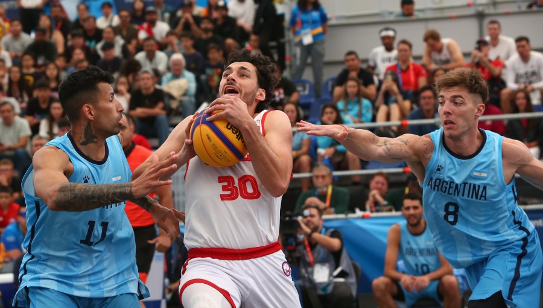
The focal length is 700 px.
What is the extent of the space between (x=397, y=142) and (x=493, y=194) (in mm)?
893

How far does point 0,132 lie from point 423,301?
903 cm

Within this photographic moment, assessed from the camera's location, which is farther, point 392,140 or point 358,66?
point 358,66

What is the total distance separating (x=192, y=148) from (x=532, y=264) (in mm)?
3002

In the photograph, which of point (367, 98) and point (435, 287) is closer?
point (435, 287)

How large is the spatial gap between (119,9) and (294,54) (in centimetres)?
587

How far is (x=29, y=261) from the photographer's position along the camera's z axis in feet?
16.7

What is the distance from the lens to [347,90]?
43.1 ft

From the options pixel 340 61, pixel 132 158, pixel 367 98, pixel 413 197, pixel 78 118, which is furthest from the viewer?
pixel 340 61

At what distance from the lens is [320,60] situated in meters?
16.1

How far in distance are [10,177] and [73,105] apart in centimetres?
817

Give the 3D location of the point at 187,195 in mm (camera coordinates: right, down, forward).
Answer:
(-609, 303, 5070)

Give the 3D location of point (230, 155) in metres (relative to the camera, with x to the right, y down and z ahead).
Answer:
(-0.28, 0.01, 4.76)

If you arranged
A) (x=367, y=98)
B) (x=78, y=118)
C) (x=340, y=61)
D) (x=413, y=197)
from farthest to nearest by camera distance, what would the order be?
(x=340, y=61)
(x=367, y=98)
(x=413, y=197)
(x=78, y=118)

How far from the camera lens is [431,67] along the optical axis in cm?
1395

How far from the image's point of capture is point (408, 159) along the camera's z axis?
5832 mm

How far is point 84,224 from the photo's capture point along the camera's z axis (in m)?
5.09

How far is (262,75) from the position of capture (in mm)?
5438

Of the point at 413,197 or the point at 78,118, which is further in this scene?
the point at 413,197

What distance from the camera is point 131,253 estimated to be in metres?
5.39

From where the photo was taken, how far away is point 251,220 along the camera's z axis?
16.1 ft

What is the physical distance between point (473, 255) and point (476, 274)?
0.73 ft

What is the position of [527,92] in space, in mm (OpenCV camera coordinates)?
(4358, -1044, 11953)
